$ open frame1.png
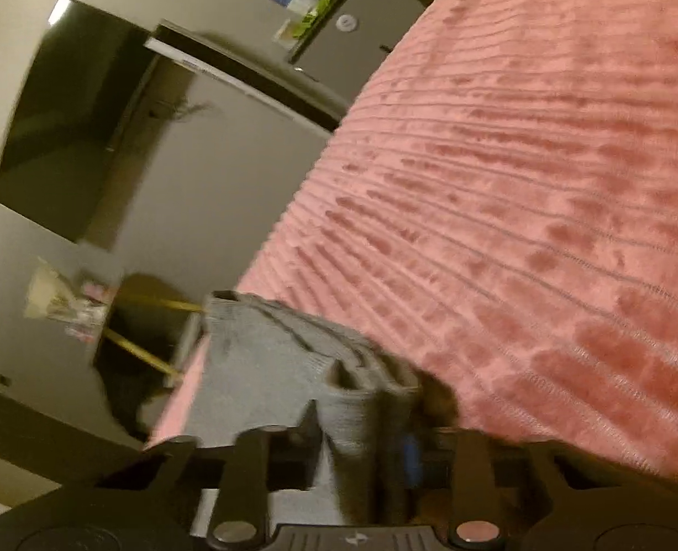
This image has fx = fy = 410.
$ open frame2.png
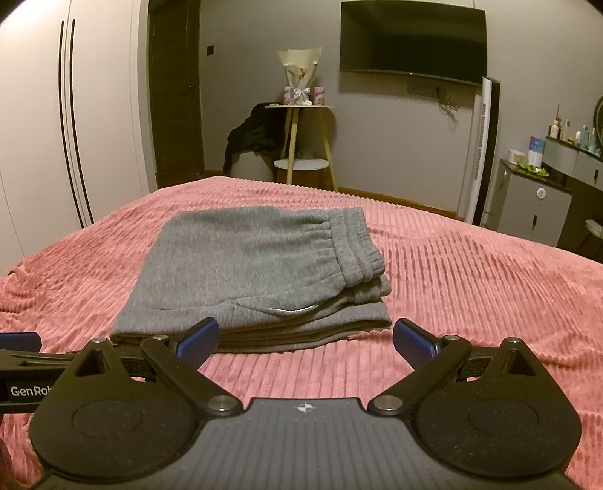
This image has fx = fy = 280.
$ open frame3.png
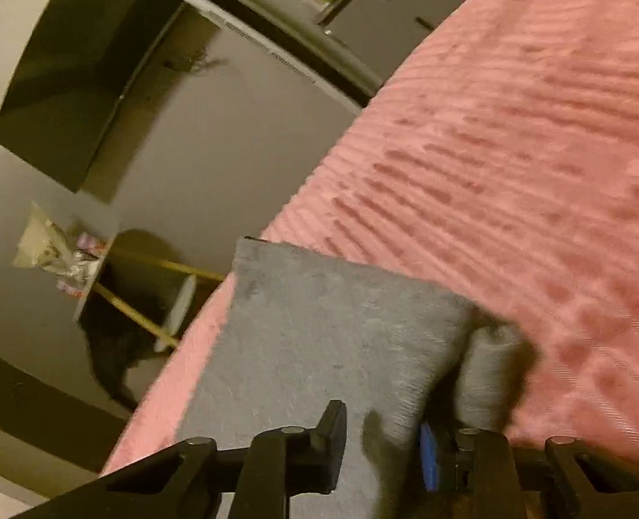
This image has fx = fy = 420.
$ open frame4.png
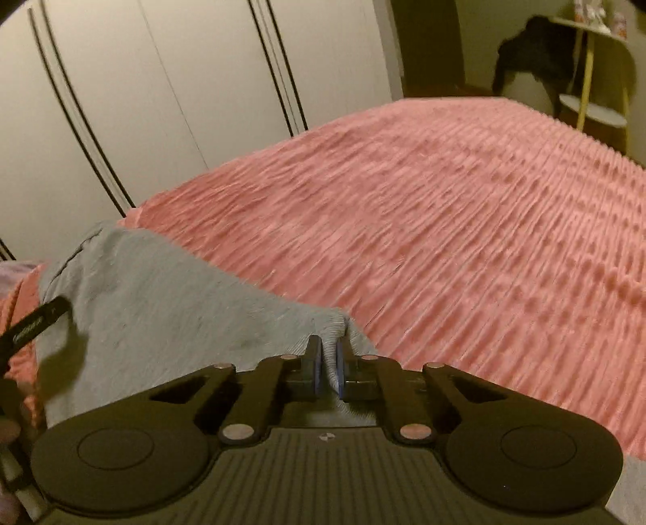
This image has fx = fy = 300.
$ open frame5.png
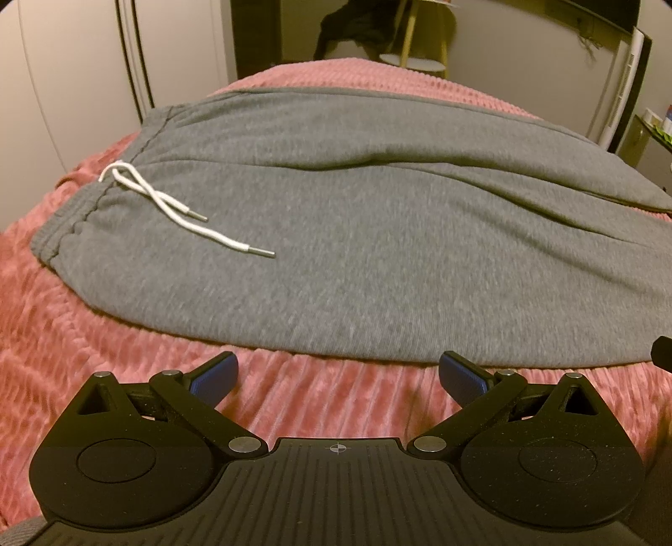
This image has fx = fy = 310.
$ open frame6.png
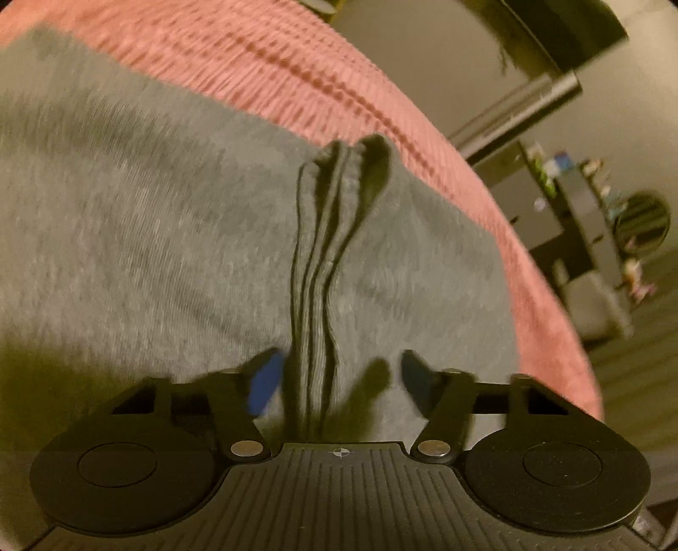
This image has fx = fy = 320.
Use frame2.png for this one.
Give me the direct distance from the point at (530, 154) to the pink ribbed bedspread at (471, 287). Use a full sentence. From the point at (530, 154) to the pink ribbed bedspread at (471, 287) it is 1.62m.
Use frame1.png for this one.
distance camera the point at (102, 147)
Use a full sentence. The point at (102, 147) lies at roughly 1.54m from the camera.
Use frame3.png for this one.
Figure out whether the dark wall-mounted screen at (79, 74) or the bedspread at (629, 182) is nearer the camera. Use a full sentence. Between the bedspread at (629, 182) and the dark wall-mounted screen at (79, 74), the one closer to the camera is the bedspread.
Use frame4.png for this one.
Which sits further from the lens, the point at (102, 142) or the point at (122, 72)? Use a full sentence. For the point at (122, 72) versus the point at (102, 142), the deeper object is the point at (102, 142).
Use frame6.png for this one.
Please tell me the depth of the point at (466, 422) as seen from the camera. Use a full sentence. The depth of the point at (466, 422) is 0.07m.
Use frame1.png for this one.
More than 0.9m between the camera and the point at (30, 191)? Yes
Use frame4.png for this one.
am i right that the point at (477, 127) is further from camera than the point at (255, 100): No
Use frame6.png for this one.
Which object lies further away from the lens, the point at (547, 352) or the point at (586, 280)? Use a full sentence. Ranking the point at (547, 352) and the point at (586, 280) by depth, the farther comes out as the point at (586, 280).
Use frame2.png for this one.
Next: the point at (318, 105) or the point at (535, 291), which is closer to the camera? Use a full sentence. Out of the point at (318, 105) and the point at (535, 291), closest to the camera is the point at (535, 291).
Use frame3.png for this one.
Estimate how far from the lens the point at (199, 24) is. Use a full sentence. The distance from the camera to the point at (199, 24) is 1.54m.
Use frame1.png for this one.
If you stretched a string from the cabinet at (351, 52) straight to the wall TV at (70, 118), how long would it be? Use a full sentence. The distance from the cabinet at (351, 52) to the wall TV at (70, 118) is 1.25m.
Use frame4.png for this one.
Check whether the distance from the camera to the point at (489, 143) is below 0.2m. No
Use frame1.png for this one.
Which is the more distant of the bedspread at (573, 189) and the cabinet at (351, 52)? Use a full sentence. Given the bedspread at (573, 189) and the cabinet at (351, 52), the farther one from the lens is the cabinet.
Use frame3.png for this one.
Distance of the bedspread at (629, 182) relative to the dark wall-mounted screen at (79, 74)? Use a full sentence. Measured point to point, the dark wall-mounted screen at (79, 74) and the bedspread at (629, 182) are 1.96m apart.
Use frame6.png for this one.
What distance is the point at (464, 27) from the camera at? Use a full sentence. The depth at the point at (464, 27) is 1.19m.
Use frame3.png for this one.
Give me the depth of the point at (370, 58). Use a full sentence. From where the picture was taken, the point at (370, 58) is about 1.26m away.
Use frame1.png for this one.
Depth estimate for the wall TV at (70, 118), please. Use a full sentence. The z-distance from the camera to the wall TV at (70, 118) is 1.44m.
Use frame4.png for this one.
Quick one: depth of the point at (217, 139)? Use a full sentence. The picture puts the point at (217, 139) at a depth of 1.08m.
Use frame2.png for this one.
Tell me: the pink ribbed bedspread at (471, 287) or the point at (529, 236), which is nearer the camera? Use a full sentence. Comparing the pink ribbed bedspread at (471, 287) with the point at (529, 236), the nearer to the camera is the pink ribbed bedspread at (471, 287).
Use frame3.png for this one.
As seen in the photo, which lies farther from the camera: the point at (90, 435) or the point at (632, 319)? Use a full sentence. Between the point at (90, 435) and the point at (632, 319), the one lying at greater depth is the point at (90, 435).
